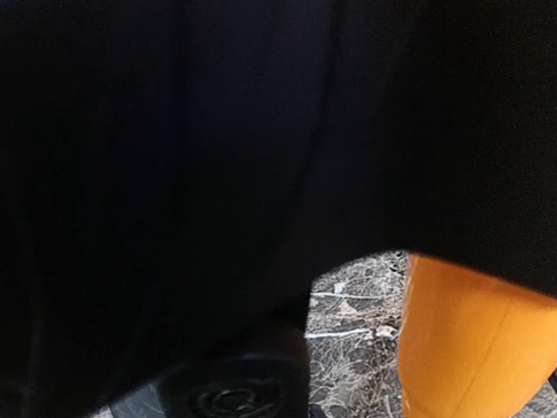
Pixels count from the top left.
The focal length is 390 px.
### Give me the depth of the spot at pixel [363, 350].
258 mm or so.

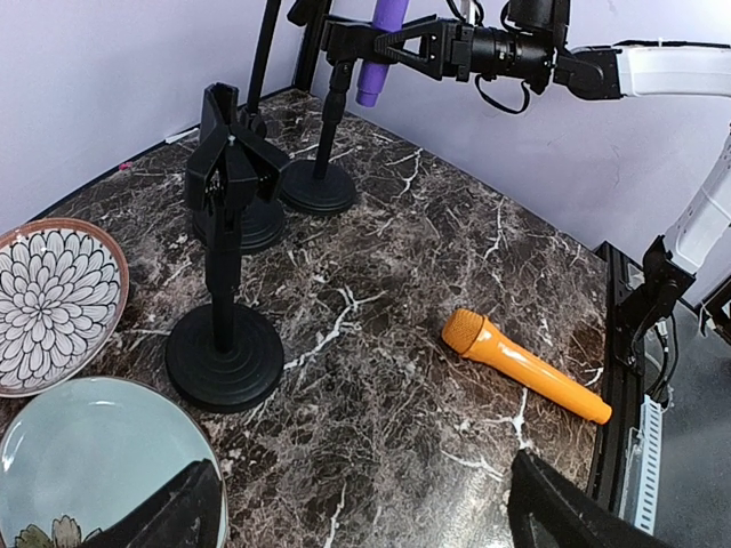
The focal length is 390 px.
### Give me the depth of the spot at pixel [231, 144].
176 mm or so.

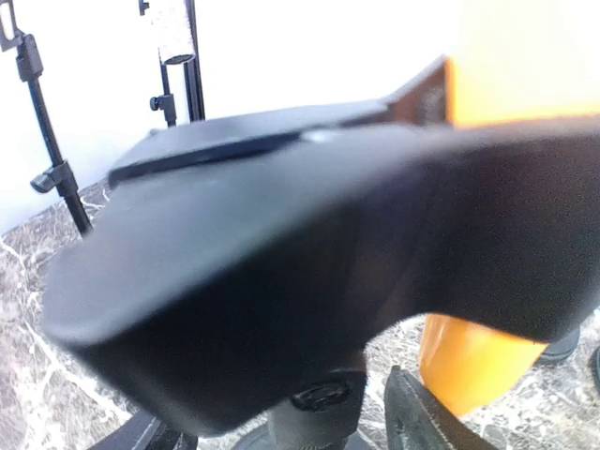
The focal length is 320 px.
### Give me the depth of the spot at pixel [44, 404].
192 mm or so.

